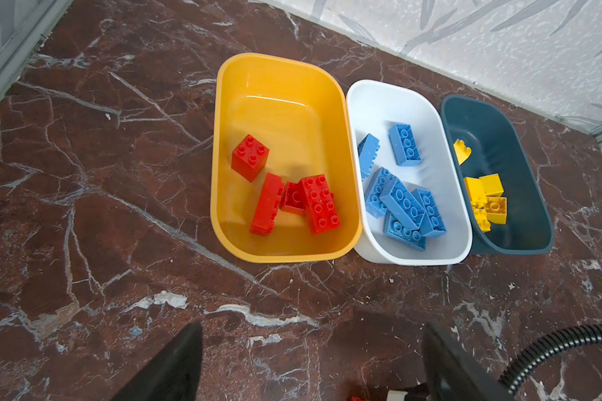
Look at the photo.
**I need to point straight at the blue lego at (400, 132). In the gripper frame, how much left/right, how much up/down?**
14.8 cm right, then 3.6 cm down.

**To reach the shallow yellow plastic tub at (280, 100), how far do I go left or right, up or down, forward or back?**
4.3 cm left, then 1.3 cm up, then 35.2 cm forward.

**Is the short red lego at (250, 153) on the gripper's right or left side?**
Left.

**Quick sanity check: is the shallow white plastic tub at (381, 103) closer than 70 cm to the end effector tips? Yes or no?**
Yes.

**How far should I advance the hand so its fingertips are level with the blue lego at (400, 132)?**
Roughly 36.3 cm.

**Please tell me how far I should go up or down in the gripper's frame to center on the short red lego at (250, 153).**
2.4 cm down.

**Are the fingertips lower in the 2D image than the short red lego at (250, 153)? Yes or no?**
Yes.

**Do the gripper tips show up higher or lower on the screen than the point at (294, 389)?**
Higher.

